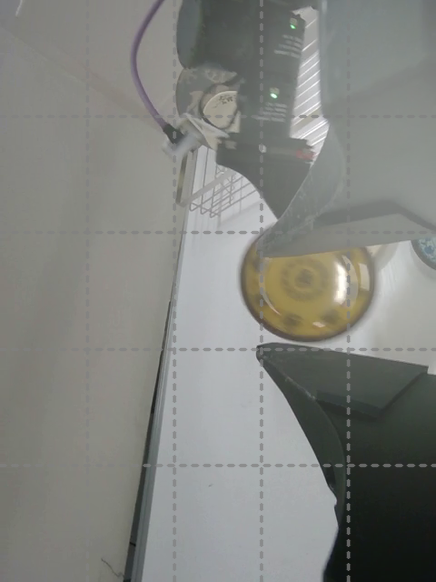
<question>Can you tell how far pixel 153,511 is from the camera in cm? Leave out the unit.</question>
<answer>63.0</answer>
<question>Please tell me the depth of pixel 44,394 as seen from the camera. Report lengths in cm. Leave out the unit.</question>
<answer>62.3</answer>
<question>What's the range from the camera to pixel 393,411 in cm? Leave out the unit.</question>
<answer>7.3</answer>
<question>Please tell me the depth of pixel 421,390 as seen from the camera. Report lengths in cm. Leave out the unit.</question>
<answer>8.7</answer>
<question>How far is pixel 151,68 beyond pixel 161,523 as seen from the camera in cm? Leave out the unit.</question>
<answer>28.9</answer>
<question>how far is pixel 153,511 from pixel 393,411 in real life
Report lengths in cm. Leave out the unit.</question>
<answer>68.9</answer>
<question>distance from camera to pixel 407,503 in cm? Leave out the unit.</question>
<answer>4.8</answer>
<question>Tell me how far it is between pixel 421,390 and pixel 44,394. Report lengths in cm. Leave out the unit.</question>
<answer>66.8</answer>
